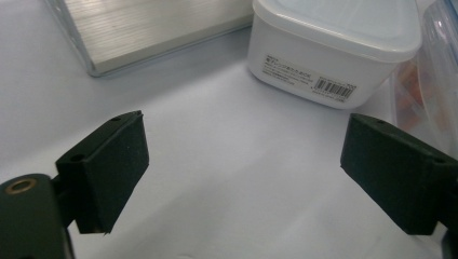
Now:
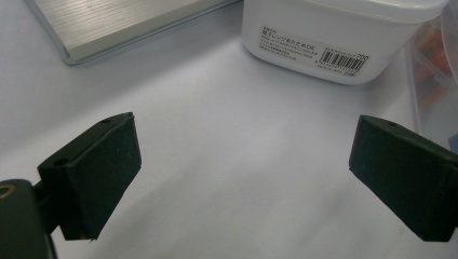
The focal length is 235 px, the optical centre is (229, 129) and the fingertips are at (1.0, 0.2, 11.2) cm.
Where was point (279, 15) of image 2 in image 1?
[281, 46]
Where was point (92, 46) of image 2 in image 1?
[115, 62]
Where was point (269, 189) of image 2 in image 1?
[267, 196]
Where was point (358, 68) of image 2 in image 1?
[347, 95]
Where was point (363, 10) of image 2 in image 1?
[351, 48]
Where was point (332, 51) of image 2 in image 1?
[325, 79]
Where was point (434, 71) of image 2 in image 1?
[412, 102]
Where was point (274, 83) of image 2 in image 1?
[274, 104]
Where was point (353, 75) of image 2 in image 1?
[343, 101]
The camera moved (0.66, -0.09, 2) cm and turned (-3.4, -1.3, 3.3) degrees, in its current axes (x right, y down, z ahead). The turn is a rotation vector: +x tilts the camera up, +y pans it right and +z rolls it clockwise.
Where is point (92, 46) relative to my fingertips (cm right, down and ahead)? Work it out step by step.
Same point in image 1: (115, 62)
Lens distortion: small
With the camera's turn undone = (115, 62) rotated by (3.4, 1.3, -3.3) degrees = (115, 54)
Disparity in x = 115 − 92 = 23 px
Pixels from centre = 115 − 229 = -114 px
Depth = (focal length × move right − pixels from centre × move ahead) / disparity = (235 × 0.66 − (-114) × 2) / 23 = (155.1 − (-228)) / 23 = 383.1 / 23 = 16.7 cm
Right of the camera = (x − centre x) × depth / focal length = (92 − 229) × 16.7 / 235 = -9.7 cm
Down from the camera = (y − centre y) × depth / focal length = (46 − 129) × 16.7 / 235 = -5.9 cm
From the fingertips = (right, down, depth) − fingertips = (-9.7, -5.9, 16.7) − (1.0, 0.2, 11.2) = (-10.7, -6.1, 5.5) cm
Between the fingers? no
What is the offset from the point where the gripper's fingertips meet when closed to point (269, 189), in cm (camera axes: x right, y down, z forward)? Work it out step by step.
Same point in image 1: (267, 196)
Lens distortion: small
With the camera's turn undone = (267, 196) rotated by (3.4, 1.3, -3.3) degrees = (275, 179)
Disparity in y = 179 − 189 = -10 px
Pixels from centre = 179 − 129 = 50 px
Depth = (focal length × move down − pixels from centre × move ahead) / disparity = (235 × (-0.09) − 50 × 2) / (-10) = (-21.15 − 100) / (-10) = -121.15 / (-10) = 12.1 cm
Right of the camera = (x − centre x) × depth / focal length = (269 − 229) × 12.1 / 235 = 2.1 cm
Down from the camera = (y − centre y) × depth / focal length = (189 − 129) × 12.1 / 235 = 3.1 cm
From the fingertips = (right, down, depth) − fingertips = (2.1, 3.1, 12.1) − (1.0, 0.2, 11.2) = (1.1, 2.9, 0.9) cm
Between the fingers? no
